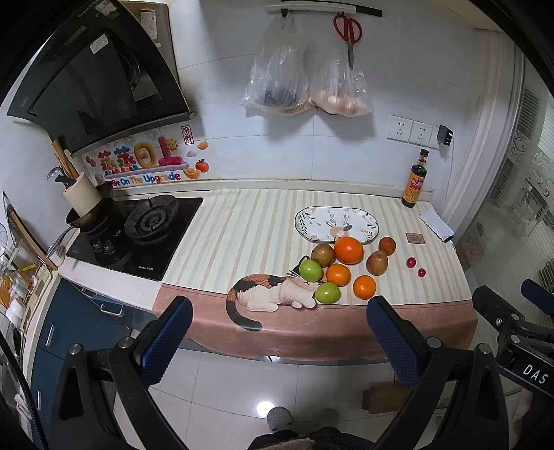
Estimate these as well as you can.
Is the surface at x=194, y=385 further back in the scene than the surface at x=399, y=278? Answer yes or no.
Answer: yes
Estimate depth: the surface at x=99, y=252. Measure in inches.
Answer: Along the camera's viewing axis, the surface at x=99, y=252 is 25.5 in out.
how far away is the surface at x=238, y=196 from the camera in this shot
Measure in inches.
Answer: The surface at x=238, y=196 is at a depth of 32.7 in.
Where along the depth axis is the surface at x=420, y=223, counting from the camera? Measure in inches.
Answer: The z-distance from the camera to the surface at x=420, y=223 is 26.9 in.
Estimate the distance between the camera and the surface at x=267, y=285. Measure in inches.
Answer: Measured from the camera, the surface at x=267, y=285 is 22.0 in away.
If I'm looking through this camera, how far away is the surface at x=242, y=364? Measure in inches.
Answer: The distance from the camera to the surface at x=242, y=364 is 41.7 in.
